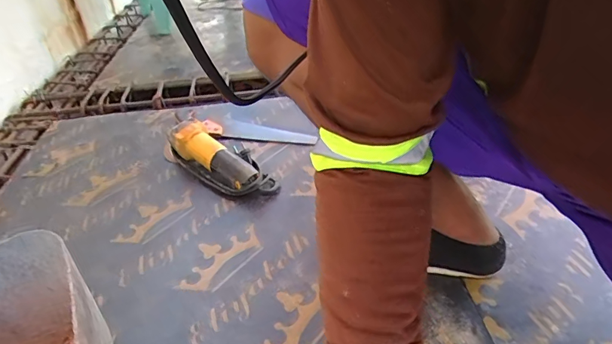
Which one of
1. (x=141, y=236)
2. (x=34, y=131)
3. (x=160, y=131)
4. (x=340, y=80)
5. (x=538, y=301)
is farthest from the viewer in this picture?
(x=34, y=131)

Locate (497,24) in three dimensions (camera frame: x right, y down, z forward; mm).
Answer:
(112, -86, 255)

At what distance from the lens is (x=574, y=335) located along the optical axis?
564 mm

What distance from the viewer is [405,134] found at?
1.063 ft

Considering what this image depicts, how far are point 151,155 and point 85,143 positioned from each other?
0.203 metres

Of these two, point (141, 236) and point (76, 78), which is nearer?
point (141, 236)

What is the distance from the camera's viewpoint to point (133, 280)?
0.699 m

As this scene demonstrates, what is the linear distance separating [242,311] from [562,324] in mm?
435

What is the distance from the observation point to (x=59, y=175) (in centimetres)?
99.0

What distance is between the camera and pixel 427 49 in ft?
0.919

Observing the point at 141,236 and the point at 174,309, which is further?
the point at 141,236

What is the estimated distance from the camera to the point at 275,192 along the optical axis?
0.852 m

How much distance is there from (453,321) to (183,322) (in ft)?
1.243

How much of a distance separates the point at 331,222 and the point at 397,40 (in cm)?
14.7

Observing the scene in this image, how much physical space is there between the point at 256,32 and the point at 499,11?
0.274m

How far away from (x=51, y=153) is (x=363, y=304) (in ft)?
3.378

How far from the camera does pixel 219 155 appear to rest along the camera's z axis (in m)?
0.859

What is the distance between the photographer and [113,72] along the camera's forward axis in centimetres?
158.6

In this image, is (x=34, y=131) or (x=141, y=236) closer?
(x=141, y=236)

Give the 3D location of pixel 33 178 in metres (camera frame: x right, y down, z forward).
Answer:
(-0.621, 0.016, 0.994)

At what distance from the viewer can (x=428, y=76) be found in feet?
0.955

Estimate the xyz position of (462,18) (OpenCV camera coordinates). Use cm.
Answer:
(9.8, -9.6, 27.2)

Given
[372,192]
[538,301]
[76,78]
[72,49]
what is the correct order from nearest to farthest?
[372,192] < [538,301] < [76,78] < [72,49]
